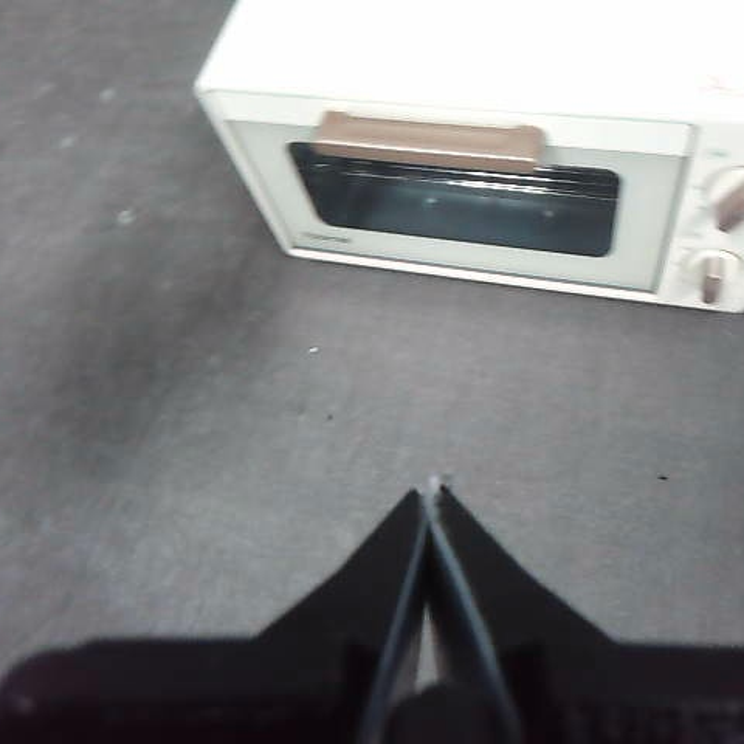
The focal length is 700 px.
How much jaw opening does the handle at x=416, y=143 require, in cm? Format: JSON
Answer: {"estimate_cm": 2.5}
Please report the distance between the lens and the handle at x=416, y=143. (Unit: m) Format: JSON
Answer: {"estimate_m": 0.403}
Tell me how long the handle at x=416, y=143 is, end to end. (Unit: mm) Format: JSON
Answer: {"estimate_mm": 132}
